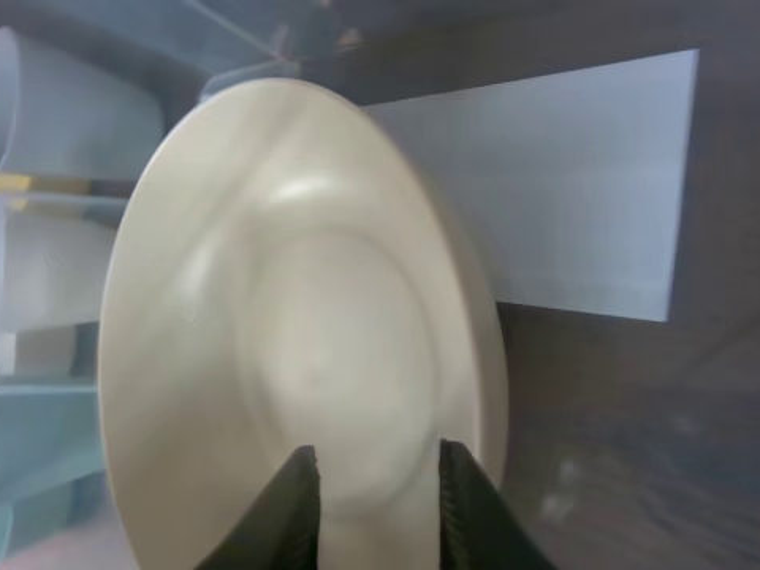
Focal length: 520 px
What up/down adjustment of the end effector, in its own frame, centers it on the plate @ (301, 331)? down 40 mm
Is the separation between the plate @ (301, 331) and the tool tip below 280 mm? yes
